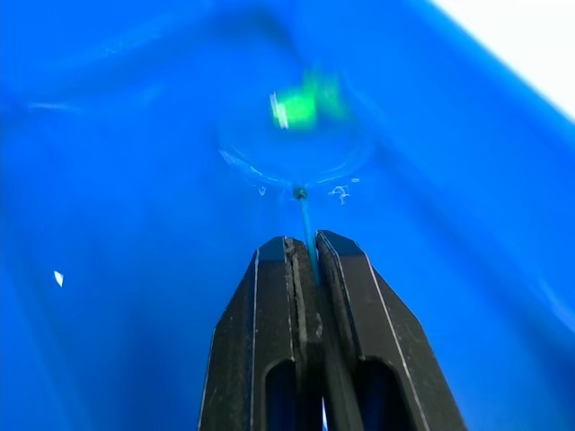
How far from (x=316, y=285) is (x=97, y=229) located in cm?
9.9

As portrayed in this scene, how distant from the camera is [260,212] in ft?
0.448

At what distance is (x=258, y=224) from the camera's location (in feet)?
0.441

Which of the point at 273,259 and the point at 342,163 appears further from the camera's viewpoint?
the point at 342,163

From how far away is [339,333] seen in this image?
0.207 ft

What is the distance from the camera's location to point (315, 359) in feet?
0.197

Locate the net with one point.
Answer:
(296, 152)

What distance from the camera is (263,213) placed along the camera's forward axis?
0.136 meters

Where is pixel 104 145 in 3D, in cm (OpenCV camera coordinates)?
(-7.8, -2.9, 14.9)

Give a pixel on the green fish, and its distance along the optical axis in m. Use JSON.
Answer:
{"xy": [301, 104], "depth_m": 0.159}

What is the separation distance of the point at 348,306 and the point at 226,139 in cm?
10.7

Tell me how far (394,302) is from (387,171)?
95 mm

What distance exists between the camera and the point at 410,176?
149 mm

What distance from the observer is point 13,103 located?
5.64 inches

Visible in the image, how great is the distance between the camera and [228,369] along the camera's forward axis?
0.056 m

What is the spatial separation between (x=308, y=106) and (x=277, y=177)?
4.0 centimetres

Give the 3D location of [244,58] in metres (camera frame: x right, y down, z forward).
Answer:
(-0.020, -0.074, 0.168)

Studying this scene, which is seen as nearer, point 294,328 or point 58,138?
point 294,328
